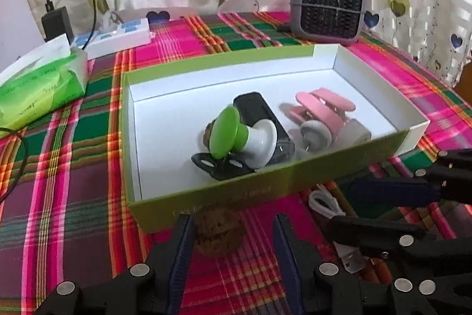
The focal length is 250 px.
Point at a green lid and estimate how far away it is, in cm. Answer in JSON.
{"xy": [229, 135], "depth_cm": 14.8}
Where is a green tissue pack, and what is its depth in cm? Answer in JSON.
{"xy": [48, 77], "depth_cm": 22.1}
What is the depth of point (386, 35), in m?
0.556
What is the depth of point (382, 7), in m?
0.487
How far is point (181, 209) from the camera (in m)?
0.135
